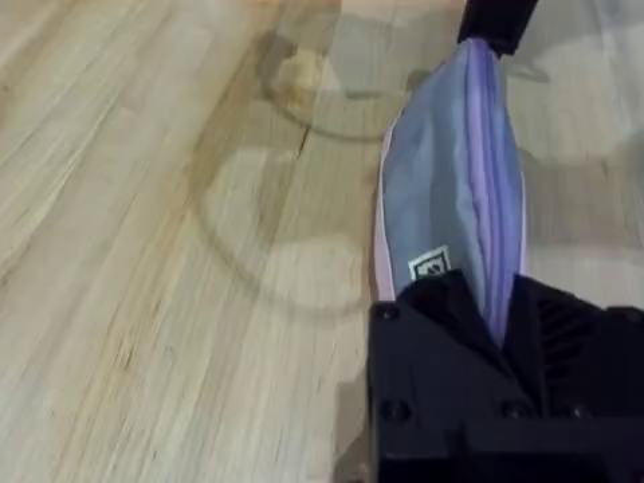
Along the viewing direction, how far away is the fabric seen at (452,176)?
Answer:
In this image, the depth of the fabric seen at (452,176) is roughly 20.1 cm.
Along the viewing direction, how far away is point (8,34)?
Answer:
In this image, the depth of point (8,34) is roughly 39.8 cm.
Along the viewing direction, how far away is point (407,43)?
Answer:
In this image, the depth of point (407,43) is roughly 39.9 cm.
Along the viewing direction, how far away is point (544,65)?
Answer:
In this image, the depth of point (544,65) is roughly 38.7 cm.
